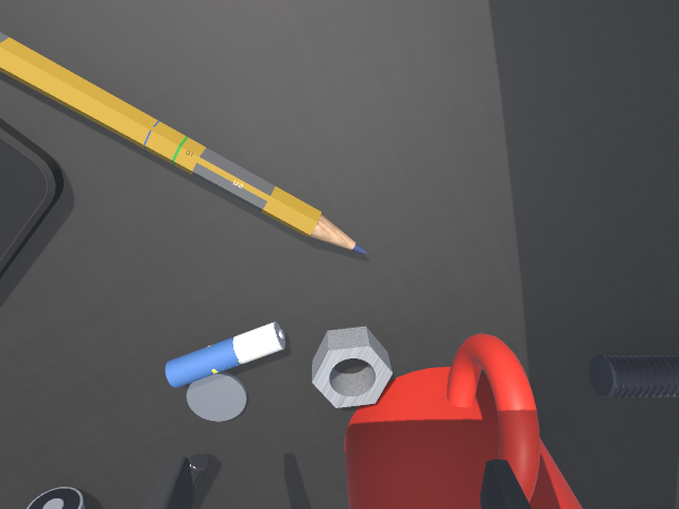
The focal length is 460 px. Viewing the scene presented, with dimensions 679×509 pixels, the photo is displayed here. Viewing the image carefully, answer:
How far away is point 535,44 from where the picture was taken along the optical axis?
0.457 ft

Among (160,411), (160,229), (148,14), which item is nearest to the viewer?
(148,14)

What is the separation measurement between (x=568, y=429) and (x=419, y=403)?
0.08 m

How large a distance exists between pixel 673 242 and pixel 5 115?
228 mm

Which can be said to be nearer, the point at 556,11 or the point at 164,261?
the point at 556,11

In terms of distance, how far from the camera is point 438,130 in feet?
0.48

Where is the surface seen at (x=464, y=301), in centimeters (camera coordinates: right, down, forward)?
(4.7, 1.8, 17.2)

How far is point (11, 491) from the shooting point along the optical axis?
197 mm

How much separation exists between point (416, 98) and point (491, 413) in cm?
11.0

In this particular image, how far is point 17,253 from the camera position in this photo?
0.15 meters

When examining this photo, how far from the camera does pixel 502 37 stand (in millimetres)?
138

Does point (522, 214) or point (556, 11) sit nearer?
point (556, 11)

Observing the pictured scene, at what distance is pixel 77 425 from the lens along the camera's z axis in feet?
0.61

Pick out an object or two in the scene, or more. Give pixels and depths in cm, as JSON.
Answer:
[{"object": "battery", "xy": [225, 354], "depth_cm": 16.4}, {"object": "nut", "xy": [353, 383], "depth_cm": 17.6}, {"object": "mug", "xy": [451, 436], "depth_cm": 14.9}, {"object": "coin", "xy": [216, 397], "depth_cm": 18.1}, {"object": "pencil", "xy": [166, 142], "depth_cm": 13.6}]

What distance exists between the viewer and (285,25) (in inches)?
5.28

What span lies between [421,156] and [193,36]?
78mm

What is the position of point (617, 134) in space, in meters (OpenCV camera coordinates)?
(0.092, -0.040, 0.151)

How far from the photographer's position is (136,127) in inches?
5.27
